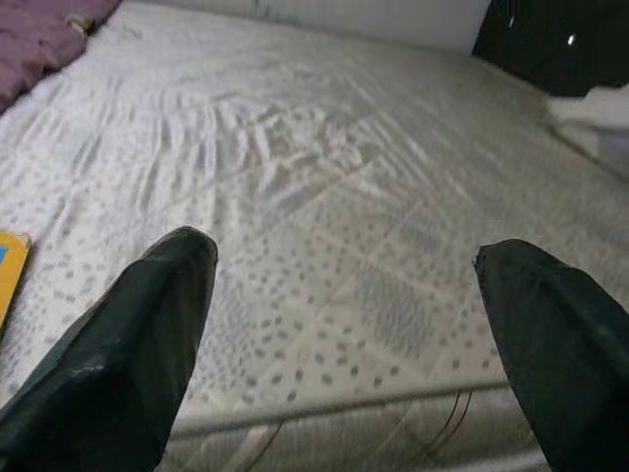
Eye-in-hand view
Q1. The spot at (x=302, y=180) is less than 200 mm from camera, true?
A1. no

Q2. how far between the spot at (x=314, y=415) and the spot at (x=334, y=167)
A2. 361 mm

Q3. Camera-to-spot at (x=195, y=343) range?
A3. 86 mm

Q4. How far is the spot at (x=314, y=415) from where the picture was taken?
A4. 267 mm

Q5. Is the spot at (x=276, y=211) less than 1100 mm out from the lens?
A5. yes

